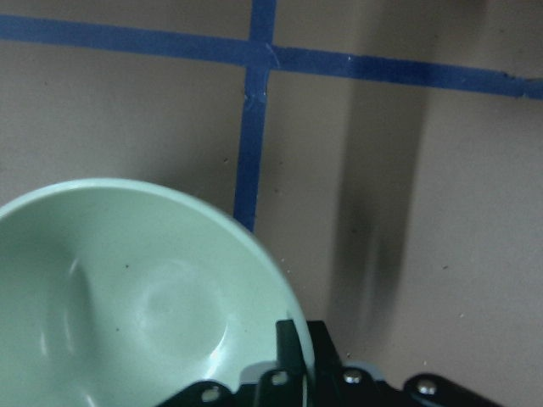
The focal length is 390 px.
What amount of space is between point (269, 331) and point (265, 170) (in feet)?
0.23

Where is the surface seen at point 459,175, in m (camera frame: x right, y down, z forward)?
(0.083, -0.012, 0.177)

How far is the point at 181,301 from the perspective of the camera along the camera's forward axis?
0.18 m

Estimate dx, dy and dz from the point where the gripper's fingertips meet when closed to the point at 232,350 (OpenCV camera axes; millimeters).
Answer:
(-30, 10, 21)

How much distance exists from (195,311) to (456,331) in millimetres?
125

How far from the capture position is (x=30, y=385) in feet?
0.52

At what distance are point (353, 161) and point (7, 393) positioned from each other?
168 millimetres

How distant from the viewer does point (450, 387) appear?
106 mm

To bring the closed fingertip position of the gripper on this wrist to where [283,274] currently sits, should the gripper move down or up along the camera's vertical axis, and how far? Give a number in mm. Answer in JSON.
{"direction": "up", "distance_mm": 25}

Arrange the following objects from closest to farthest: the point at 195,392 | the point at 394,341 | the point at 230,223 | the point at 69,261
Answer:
the point at 195,392, the point at 230,223, the point at 69,261, the point at 394,341

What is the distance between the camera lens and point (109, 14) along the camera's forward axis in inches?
6.46

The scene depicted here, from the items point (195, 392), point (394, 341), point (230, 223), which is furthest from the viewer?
point (394, 341)

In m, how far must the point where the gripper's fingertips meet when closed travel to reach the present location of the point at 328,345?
0.03

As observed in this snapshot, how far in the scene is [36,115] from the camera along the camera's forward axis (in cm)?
17.1

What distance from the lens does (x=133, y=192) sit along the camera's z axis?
14.7 centimetres

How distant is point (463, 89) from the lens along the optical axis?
0.558 feet

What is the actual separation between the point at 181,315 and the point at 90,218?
0.198 ft

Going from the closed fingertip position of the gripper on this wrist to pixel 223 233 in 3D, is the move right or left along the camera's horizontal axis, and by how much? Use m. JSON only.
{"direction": "left", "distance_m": 0.032}

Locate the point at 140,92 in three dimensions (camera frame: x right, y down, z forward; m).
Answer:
(-0.057, -0.048, 0.170)

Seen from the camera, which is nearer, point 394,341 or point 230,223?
point 230,223

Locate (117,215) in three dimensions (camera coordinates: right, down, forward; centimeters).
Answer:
(-6.3, 0.5, 15.9)

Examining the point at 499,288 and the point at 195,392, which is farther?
the point at 499,288

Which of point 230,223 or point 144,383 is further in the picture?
point 144,383

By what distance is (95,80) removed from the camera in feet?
0.55

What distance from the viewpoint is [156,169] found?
0.576 feet

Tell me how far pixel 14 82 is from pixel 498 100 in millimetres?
209

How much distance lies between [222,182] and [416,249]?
0.309 ft
